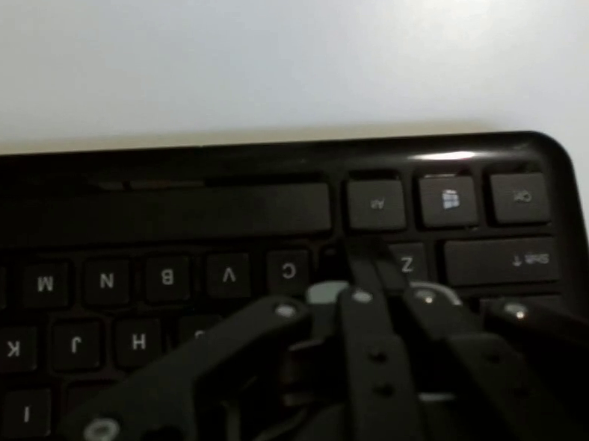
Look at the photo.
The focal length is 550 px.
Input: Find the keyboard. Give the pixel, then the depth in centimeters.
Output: (149, 216), 17.2 centimeters
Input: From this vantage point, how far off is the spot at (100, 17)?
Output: 19.6 centimeters
